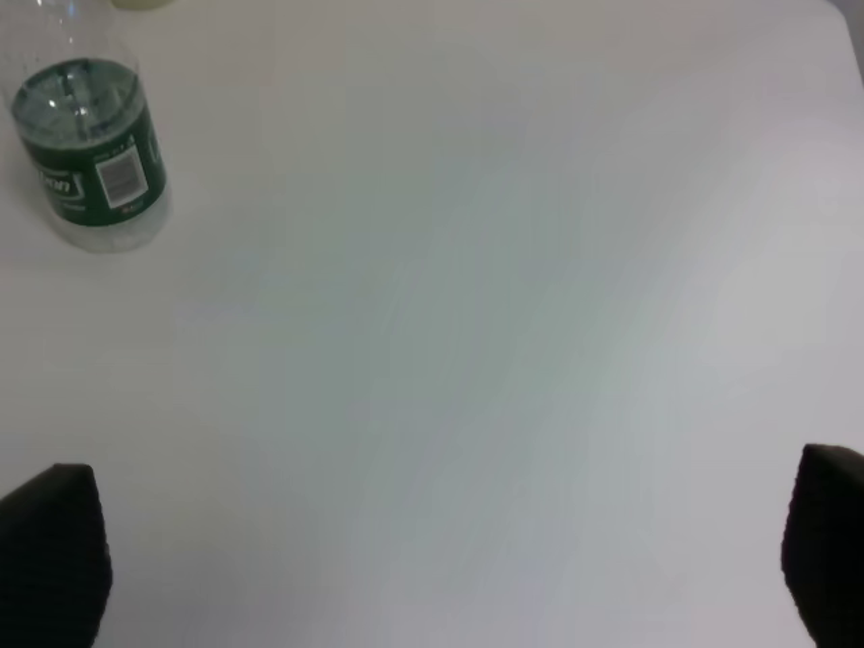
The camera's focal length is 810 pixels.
Relative to the gripper's current aim, how far over and up or down is the bottle seen at (x=91, y=149)?
Left 15.3 centimeters; up 0.9 centimeters.
Is the bottle seen at (x=91, y=149) beyond where the jaws end up after a 14 centimeters advance along their pointing direction? Write 1 for yes and 0 for no.
1
